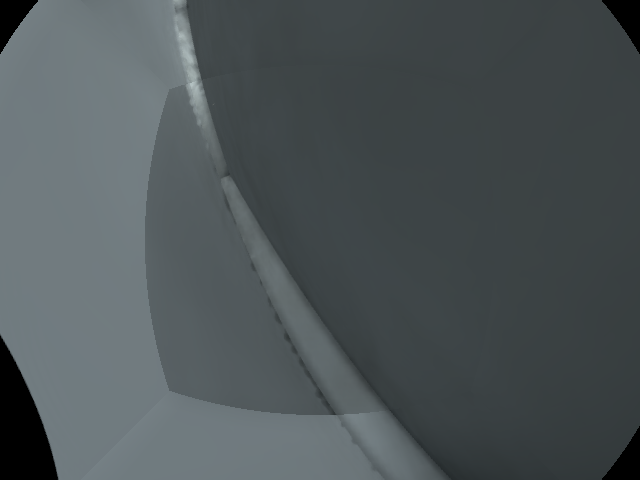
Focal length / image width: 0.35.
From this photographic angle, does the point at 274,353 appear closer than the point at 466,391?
Yes

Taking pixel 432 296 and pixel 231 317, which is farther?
pixel 432 296

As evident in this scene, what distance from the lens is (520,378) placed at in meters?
0.116

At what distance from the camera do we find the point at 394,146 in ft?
0.574

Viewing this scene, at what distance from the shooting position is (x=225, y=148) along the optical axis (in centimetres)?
193.7

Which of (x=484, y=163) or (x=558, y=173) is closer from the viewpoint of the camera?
(x=558, y=173)

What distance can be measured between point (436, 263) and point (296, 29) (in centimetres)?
32.2

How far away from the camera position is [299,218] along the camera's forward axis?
548mm

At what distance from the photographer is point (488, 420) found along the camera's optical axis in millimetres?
161

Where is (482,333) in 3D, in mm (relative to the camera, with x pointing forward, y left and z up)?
(156, -151, -87)

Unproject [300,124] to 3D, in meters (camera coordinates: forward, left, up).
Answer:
(0.315, 0.030, 0.180)

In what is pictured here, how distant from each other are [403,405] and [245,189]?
1579 millimetres

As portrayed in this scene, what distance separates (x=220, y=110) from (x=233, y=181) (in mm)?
1539

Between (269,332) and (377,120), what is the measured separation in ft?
0.709

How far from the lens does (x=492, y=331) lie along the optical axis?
14.4 cm

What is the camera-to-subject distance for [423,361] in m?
0.275

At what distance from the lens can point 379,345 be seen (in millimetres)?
417

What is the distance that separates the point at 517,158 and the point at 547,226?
0.043 metres

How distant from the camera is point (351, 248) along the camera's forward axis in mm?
349

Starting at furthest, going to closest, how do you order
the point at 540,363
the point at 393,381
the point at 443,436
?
the point at 393,381 > the point at 443,436 > the point at 540,363

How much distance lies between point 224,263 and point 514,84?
0.198 meters

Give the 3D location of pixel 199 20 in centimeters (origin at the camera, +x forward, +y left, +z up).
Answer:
(78.9, 79.1, 144.1)

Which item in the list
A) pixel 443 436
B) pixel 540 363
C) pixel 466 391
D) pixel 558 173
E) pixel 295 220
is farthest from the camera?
pixel 295 220
